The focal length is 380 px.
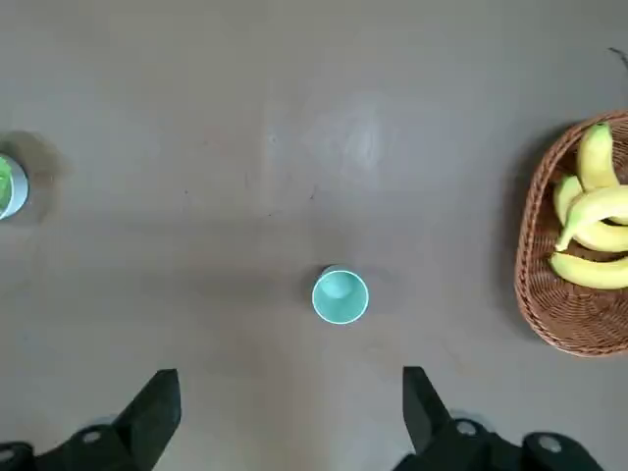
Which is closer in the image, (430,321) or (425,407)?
(425,407)

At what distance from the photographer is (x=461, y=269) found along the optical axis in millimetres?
601

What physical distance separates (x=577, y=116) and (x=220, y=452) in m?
0.79

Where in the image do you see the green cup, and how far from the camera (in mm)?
(340,296), 597 mm

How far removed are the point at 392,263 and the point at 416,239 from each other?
0.170 feet

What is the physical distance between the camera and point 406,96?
563 mm

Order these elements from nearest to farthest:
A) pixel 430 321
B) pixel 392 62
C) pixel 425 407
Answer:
pixel 425 407 < pixel 392 62 < pixel 430 321

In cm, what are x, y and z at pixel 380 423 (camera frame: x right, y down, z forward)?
(11.0, 31.7, 64.2)

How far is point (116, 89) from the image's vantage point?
56.1 centimetres

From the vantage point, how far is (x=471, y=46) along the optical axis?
55.1 cm

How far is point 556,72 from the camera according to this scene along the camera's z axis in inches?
21.85

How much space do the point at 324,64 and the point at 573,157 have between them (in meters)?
0.38

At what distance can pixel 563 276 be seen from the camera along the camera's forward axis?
0.55 m

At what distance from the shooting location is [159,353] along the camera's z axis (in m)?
0.62

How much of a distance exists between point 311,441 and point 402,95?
0.58 meters

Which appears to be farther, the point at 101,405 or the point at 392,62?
the point at 101,405

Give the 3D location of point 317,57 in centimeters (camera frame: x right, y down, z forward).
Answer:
(0.3, -26.4, 55.5)

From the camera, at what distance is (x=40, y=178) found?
58.0cm
